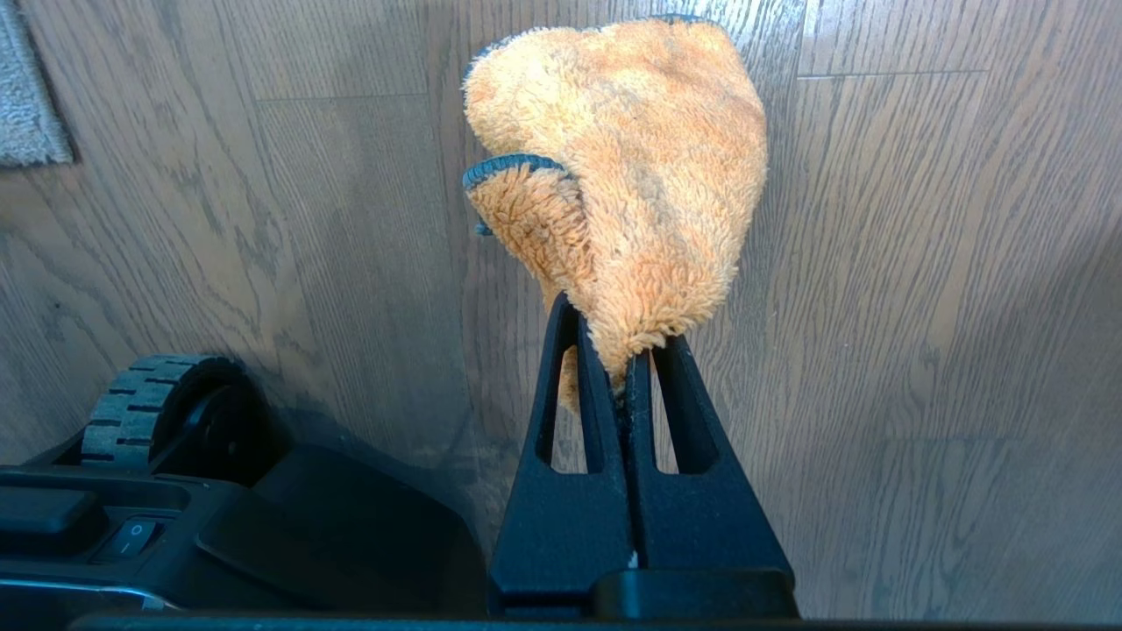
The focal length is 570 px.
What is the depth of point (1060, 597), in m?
0.60
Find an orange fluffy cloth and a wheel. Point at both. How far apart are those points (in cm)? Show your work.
Orange fluffy cloth: at (617, 108), depth ≈ 17.0 cm
Wheel: at (181, 413), depth ≈ 43.0 cm
Difference across the image ≈ 33.8 cm
Depth difference = 43.0 − 17.0 = 26.0 cm
Straight-line distance = √(difference across the image² + depth difference²) = √(33.8² + 26.0²) = 42.6 cm
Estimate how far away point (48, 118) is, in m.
0.41
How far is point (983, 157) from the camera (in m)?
0.40
